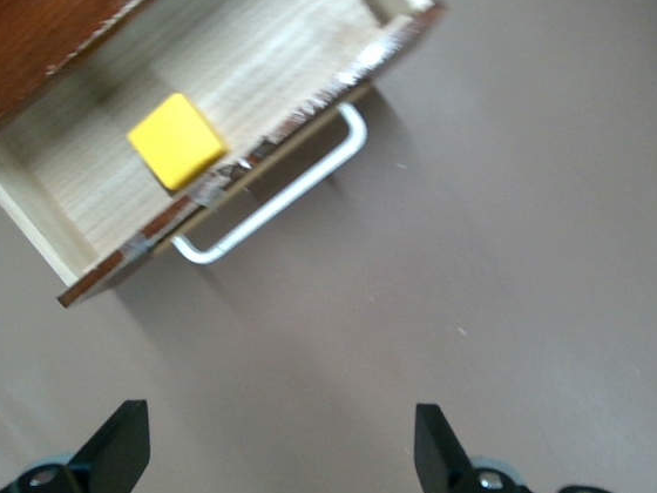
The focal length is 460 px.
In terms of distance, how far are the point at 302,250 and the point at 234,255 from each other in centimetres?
7.4

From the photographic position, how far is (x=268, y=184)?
1.594 feet

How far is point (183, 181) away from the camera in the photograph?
1.034 ft

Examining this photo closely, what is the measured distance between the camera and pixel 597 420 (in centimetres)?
49.9

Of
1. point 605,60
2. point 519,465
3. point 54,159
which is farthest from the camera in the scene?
point 519,465

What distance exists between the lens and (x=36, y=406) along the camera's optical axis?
1.663 feet

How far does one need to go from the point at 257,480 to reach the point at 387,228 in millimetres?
321

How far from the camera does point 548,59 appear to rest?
473 millimetres

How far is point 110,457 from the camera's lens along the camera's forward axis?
0.12 m

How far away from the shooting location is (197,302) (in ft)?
1.63

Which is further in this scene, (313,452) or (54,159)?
(313,452)

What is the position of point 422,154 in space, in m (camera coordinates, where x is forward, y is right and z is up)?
(0.482, 0.099, 0.097)

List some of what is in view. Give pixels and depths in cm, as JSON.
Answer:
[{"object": "block", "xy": [175, 141], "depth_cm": 31.1}, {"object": "drawer", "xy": [279, 61], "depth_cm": 35.3}, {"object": "handle", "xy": [279, 201], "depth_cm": 33.9}]

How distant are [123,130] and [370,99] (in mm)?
248

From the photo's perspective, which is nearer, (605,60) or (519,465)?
(605,60)

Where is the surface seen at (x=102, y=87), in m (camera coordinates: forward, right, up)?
(0.354, -0.180, 0.126)

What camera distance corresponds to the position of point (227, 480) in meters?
0.51

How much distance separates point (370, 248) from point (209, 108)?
222 millimetres
